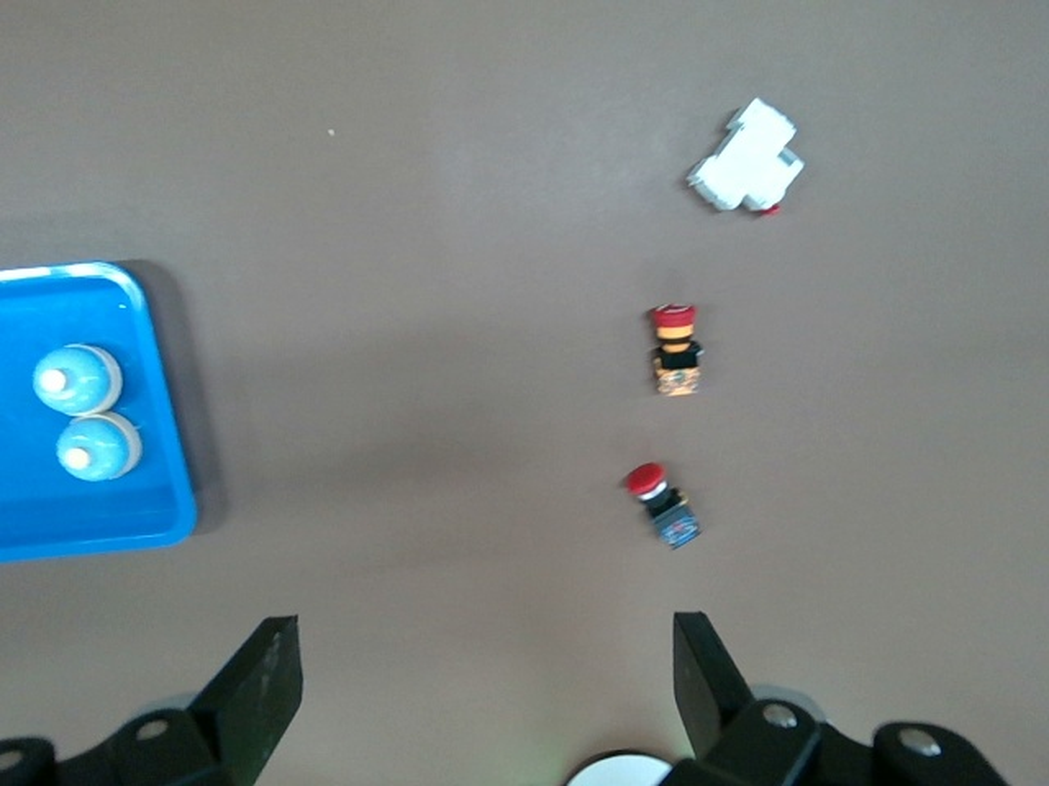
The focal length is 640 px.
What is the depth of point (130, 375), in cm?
57.9
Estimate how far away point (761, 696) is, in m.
0.67
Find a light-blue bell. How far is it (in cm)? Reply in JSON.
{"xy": [77, 380], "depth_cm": 53.5}
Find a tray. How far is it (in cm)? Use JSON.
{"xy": [56, 514], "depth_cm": 61.1}
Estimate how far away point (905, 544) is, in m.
0.63
